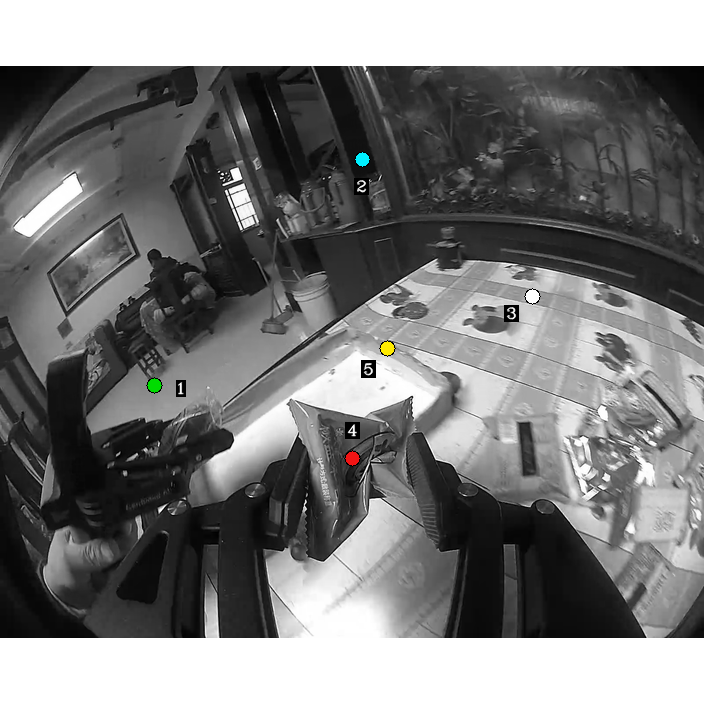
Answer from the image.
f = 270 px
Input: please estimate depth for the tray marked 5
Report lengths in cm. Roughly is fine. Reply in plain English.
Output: From the lens, the tray marked 5 is about 34 centimetres away.
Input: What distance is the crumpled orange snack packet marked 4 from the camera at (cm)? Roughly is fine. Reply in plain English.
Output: The crumpled orange snack packet marked 4 has a depth from the camera of 12 centimetres.
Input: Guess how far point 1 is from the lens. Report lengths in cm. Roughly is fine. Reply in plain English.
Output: Along the camera's viewing axis, point 1 is 237 centimetres out.
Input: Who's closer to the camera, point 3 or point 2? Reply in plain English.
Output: Between point 3 and point 2, the lens is nearest to point 3.
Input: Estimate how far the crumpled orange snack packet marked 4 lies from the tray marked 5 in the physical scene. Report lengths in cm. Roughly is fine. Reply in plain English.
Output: Measured point to point, the tray marked 5 and the crumpled orange snack packet marked 4 are 23 centimetres apart.
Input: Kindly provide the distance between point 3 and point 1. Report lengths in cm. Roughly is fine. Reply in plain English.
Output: Straight-line distance, point 3 to point 1: 325 centimetres.
